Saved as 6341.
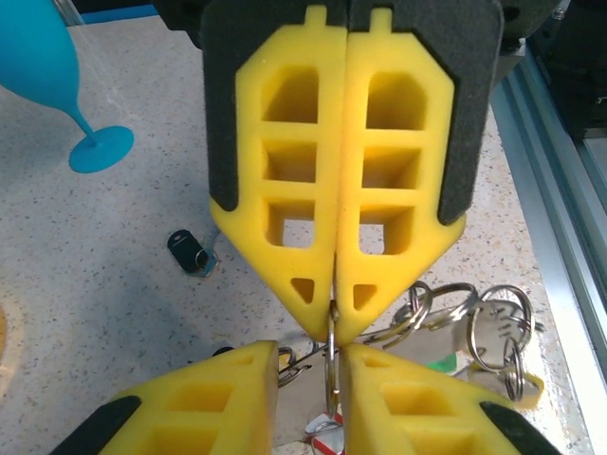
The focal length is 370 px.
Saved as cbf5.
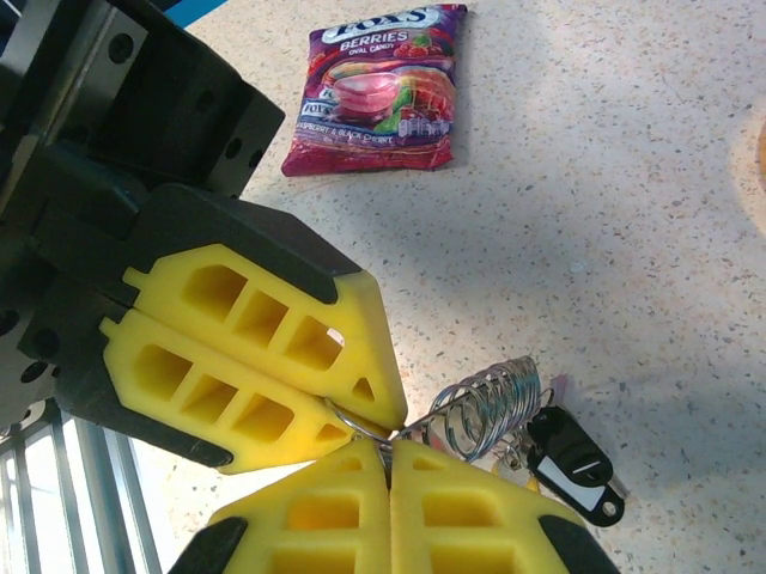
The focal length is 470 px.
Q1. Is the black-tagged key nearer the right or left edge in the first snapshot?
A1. Left.

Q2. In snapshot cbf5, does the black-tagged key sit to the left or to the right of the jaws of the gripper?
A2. Right.

